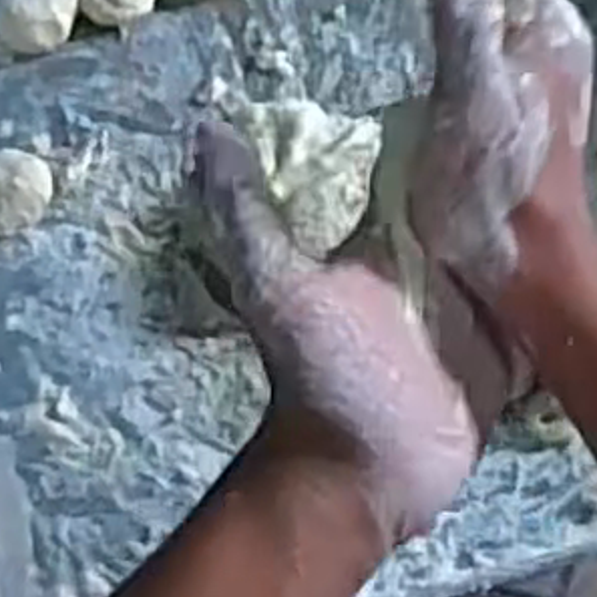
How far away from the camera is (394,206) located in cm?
42.9

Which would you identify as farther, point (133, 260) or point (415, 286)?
point (133, 260)

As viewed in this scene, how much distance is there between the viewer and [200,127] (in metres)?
0.719

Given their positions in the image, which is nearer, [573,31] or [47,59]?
[573,31]

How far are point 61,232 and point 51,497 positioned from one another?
0.477ft

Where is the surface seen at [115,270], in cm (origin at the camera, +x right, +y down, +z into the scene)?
(-10.1, -1.6, 70.7)

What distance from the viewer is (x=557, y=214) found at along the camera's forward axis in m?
0.418

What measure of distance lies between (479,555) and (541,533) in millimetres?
34

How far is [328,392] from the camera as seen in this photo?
39.0 cm

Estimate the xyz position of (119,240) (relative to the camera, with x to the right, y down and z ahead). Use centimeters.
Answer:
(-9.9, -3.2, 71.0)

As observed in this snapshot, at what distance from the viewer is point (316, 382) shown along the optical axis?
390mm

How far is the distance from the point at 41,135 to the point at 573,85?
0.388 metres

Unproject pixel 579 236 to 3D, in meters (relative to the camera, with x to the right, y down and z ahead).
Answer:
(0.094, -0.021, 0.424)

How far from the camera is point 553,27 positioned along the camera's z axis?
0.413 m

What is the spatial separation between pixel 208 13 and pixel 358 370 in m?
0.401

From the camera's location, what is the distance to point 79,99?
0.728 m

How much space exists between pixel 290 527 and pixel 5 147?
15.57 inches

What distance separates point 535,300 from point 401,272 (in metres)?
0.045

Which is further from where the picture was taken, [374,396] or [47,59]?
[47,59]

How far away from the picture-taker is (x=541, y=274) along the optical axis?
413 millimetres

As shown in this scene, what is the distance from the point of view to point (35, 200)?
2.300ft
